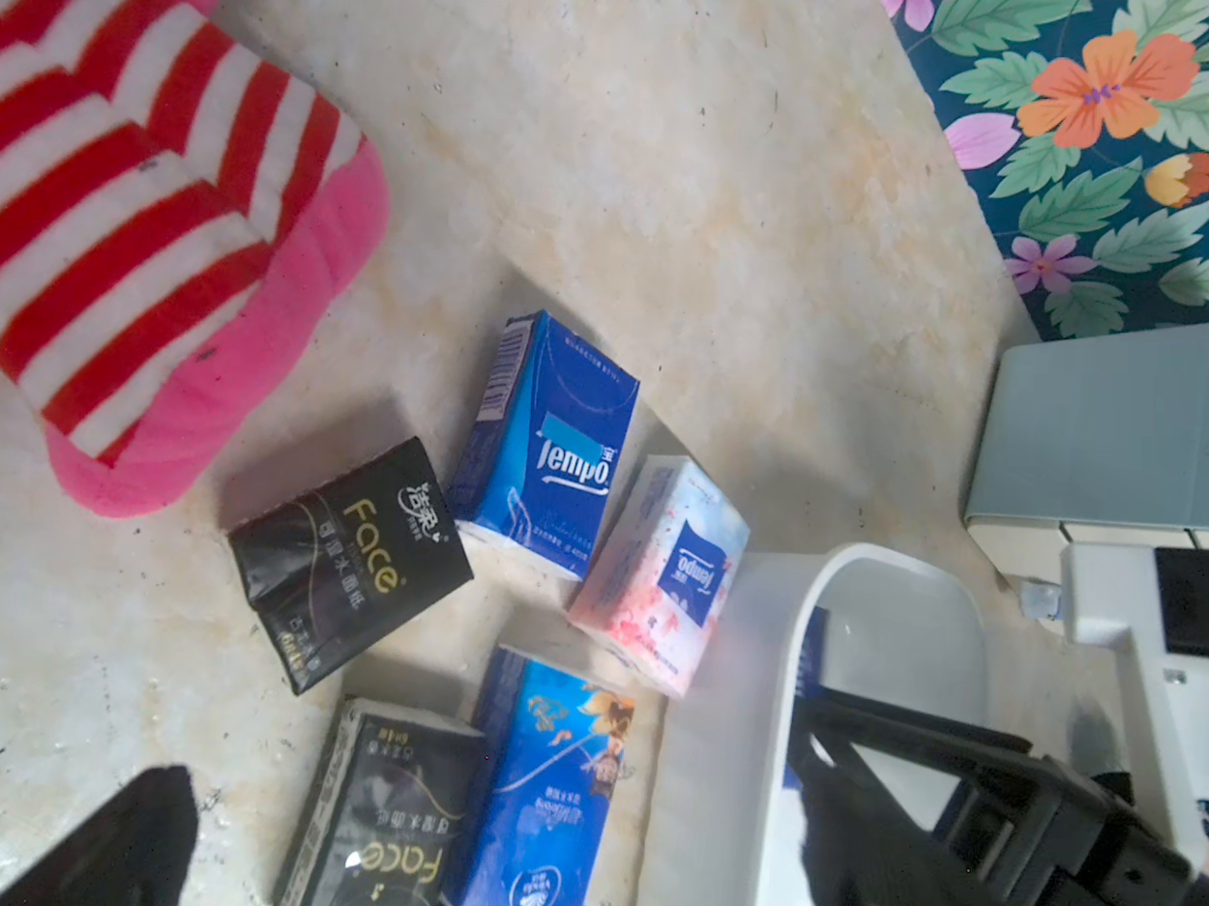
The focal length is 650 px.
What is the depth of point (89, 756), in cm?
17.0
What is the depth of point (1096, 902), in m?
0.164
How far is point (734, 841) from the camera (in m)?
0.230
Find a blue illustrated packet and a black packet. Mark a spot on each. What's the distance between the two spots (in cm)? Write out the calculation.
Blue illustrated packet: at (554, 724), depth ≈ 21.5 cm
Black packet: at (348, 559), depth ≈ 18.4 cm
Gap across the image ≈ 8.3 cm
Depth gap = 21.5 - 18.4 = 3.1 cm
Distance = sqrt(gap across the image^2 + depth gap^2) = sqrt(8.3^2 + 3.1^2) = 8.9 cm
